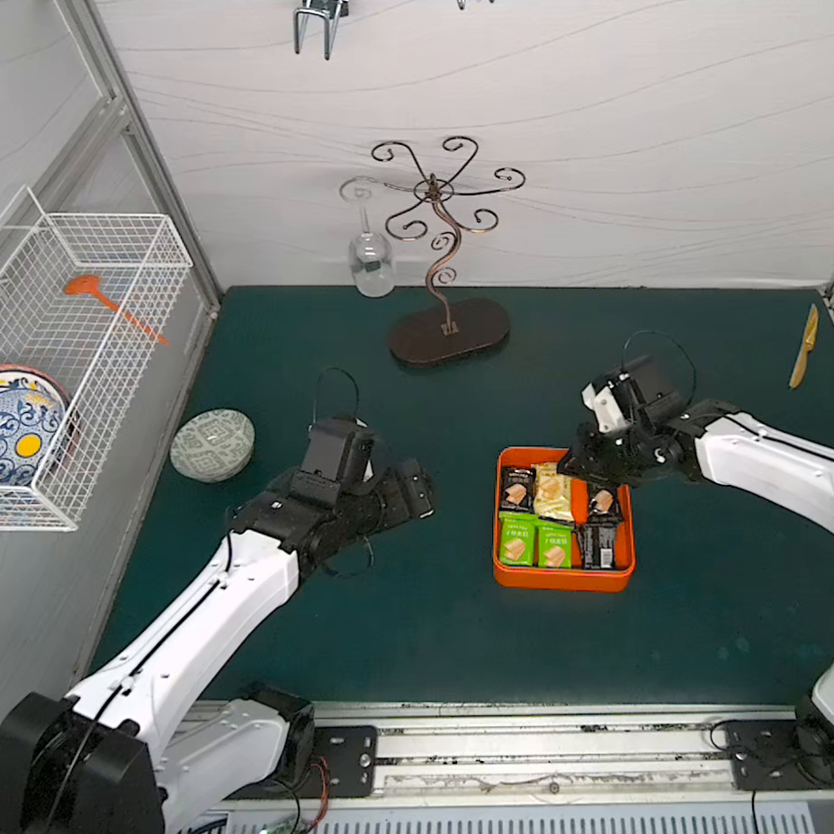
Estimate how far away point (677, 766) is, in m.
0.754
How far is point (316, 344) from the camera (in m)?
1.154
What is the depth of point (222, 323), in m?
1.202
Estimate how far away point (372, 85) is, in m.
0.956
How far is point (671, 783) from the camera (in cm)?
74.2
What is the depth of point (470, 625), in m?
0.853
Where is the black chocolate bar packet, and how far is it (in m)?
(598, 533), 0.900 m
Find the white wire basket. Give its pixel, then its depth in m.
(13, 399), 0.633 m
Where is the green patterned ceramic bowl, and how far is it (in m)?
(208, 445), 1.001 m
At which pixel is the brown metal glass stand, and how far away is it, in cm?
(455, 328), 116.1 cm
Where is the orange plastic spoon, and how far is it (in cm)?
(79, 284), 79.1 cm
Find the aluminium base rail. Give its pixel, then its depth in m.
(427, 754), 0.762 m
